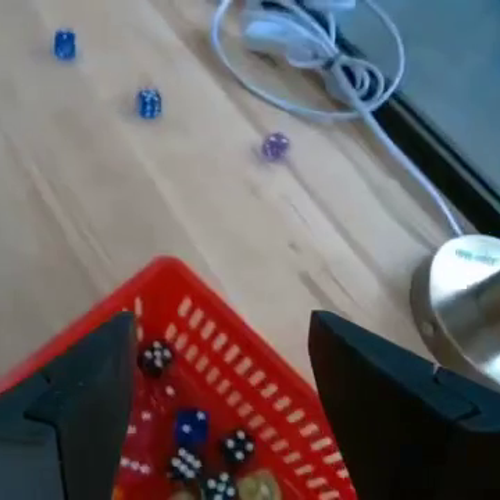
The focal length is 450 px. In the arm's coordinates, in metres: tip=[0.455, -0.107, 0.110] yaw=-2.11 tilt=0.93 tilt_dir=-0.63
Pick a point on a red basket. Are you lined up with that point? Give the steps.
Red basket: pixel (235, 381)
Where the gripper would land if it went straight down: (182, 417)
Offset right in the picture ≈ 0.021 m
Offset up in the picture ≈ 0.013 m
Picture right, in the arm's axes = (cos(yaw), sin(yaw)) = (cos(-2.11), sin(-2.11)) = (-0.513, -0.858)
Picture up, in the arm's axes = (-sin(yaw), cos(yaw)) = (0.858, -0.513)
Move = offset right × picture right + offset up × picture up = 0.021 × (-0.513, -0.858) + 0.013 × (0.858, -0.513) = (0.000, -0.025) m
Target = tip + move = (0.455, -0.107) + (0.000, -0.025) = (0.455, -0.132) m
Length of the move = √(0.000² + (-0.025)²) = 0.025 m
Lined up (within 0.02 m)? 0.025 ≥ 0.02, so no
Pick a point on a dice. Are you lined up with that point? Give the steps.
Dice: pixel (154, 359)
Where the gripper would land if it went straight down: (182, 417)
Offset right in the picture ≈ -0.013 m
Offset up in the picture ≈ 0.025 m
Picture right, in the arm's axes = (cos(yaw), sin(yaw)) = (cos(-2.11), sin(-2.11)) = (-0.513, -0.858)
Picture up, in the arm's axes = (-sin(yaw), cos(yaw)) = (0.858, -0.513)
Move = offset right × picture right + offset up × picture up = -0.013 × (-0.513, -0.858) + 0.025 × (0.858, -0.513) = (0.028, -0.002) m
Target = tip + move = (0.455, -0.107) + (0.028, -0.002) = (0.483, -0.109) m
Length of the move = √(0.028² + (-0.002)²) = 0.028 m
Lined up (within 0.02 m)? 0.028 ≥ 0.02, so no
